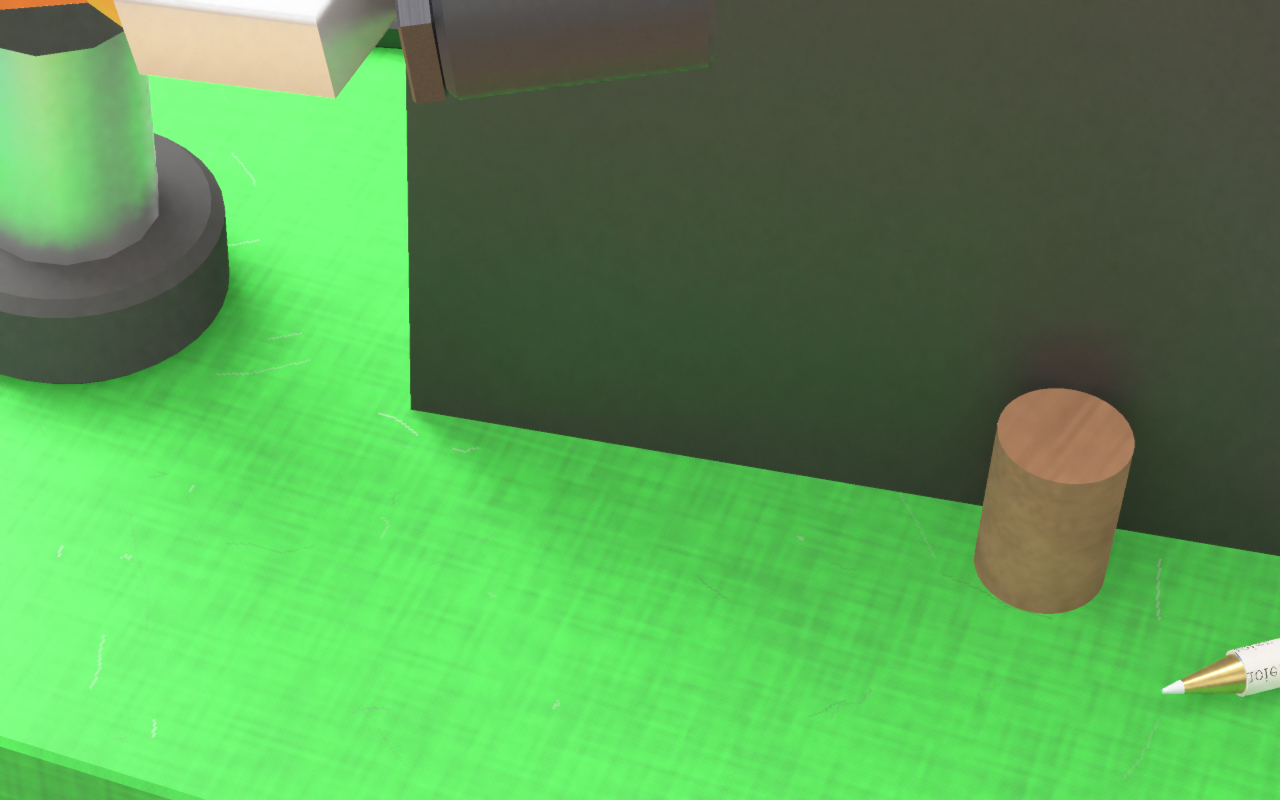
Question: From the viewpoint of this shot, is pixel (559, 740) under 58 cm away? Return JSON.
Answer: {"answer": false}

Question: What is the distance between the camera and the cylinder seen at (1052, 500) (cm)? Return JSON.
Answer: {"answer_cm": 80.8}

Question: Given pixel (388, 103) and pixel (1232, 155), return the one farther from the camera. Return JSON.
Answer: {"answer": "pixel (388, 103)"}

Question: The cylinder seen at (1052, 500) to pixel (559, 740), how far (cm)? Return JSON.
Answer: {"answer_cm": 15.3}

